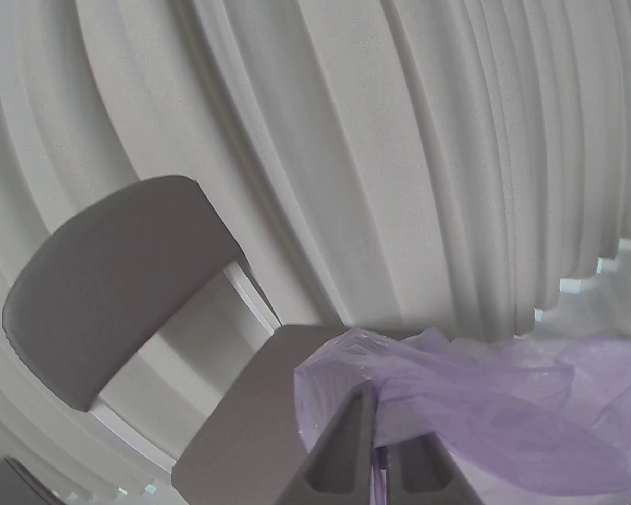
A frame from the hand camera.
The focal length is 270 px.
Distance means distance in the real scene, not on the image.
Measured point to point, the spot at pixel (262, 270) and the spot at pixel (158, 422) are 51.0 centimeters apart.
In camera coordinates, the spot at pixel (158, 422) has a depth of 60.2 centimeters.
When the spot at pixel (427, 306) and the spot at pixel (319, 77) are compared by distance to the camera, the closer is the spot at pixel (319, 77).
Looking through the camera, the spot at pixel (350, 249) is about 52.6 centimeters away.
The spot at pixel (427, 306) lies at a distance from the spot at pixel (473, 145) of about 39.6 centimeters.
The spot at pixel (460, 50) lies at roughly 36.5 centimeters from the camera.
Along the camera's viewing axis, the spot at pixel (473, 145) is 45.2 centimeters out.
